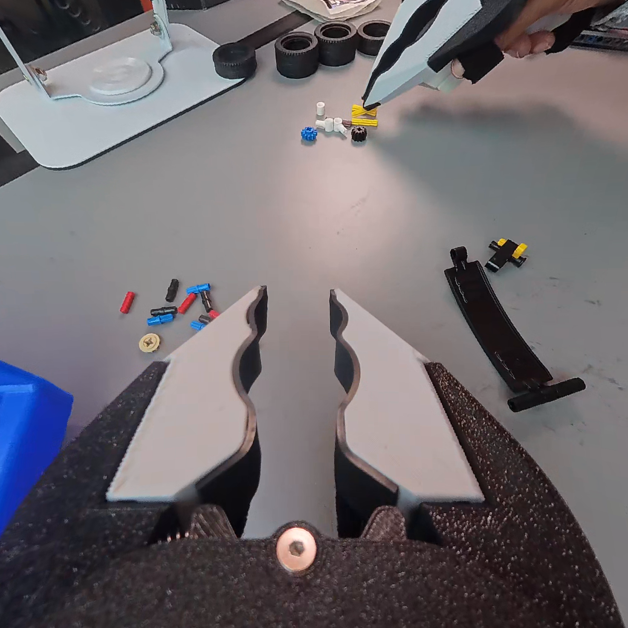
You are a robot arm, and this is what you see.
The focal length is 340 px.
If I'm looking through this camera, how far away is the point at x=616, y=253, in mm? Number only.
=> 241
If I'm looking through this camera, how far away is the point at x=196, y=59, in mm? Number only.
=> 374
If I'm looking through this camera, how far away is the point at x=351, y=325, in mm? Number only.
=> 111
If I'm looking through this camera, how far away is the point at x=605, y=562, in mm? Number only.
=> 154
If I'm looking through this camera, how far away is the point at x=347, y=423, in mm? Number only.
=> 76
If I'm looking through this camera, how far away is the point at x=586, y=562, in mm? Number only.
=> 54
